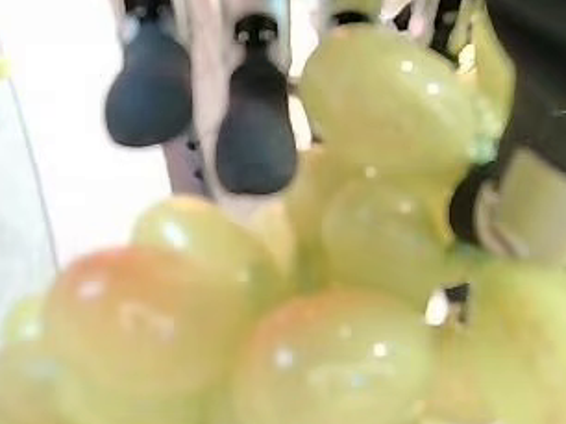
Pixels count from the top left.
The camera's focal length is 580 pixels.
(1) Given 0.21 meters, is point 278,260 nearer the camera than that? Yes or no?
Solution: yes
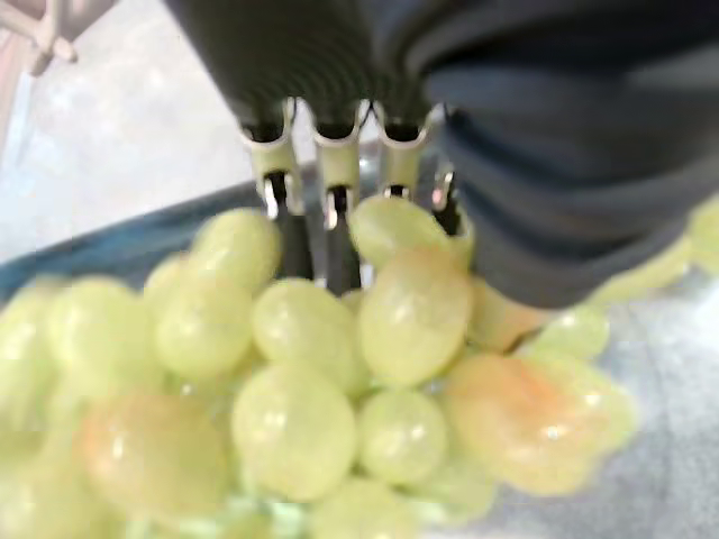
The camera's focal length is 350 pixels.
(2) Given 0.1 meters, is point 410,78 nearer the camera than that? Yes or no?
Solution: yes
